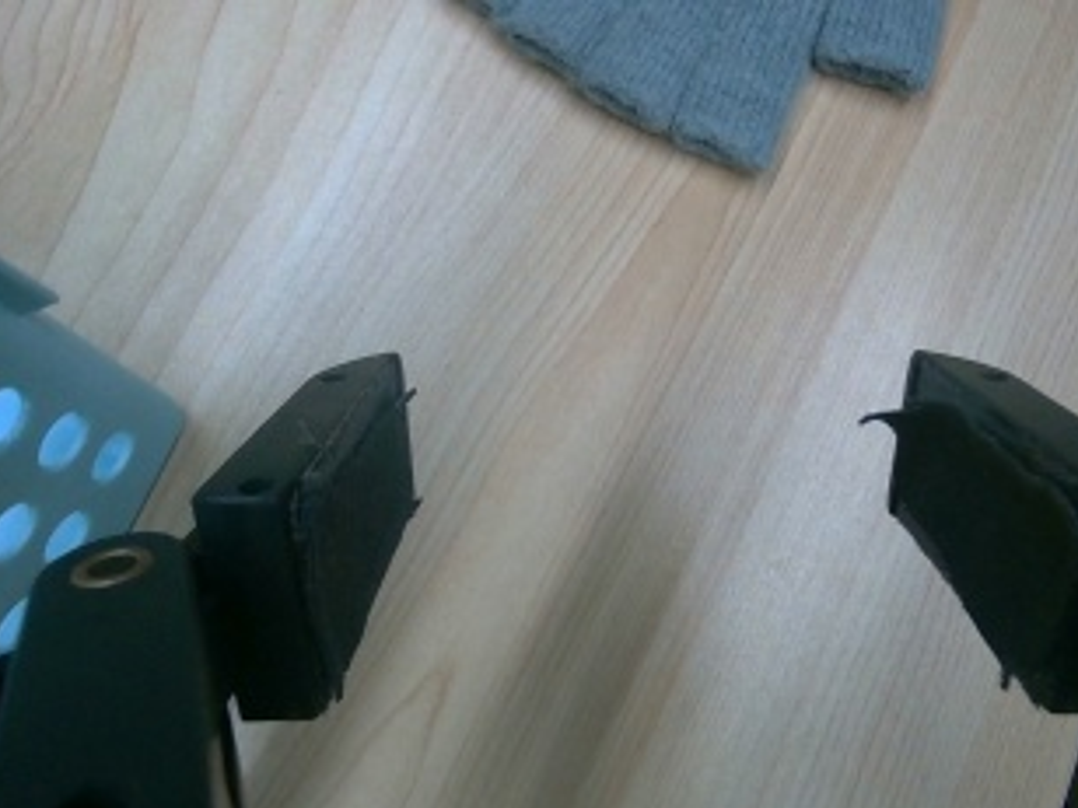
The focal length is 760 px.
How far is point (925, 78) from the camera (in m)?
0.183
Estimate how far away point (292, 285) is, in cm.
16.4
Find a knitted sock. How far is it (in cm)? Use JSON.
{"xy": [869, 61], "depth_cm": 18.1}
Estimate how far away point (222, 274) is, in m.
0.163
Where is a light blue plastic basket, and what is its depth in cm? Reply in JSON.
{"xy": [19, 435], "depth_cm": 10.6}
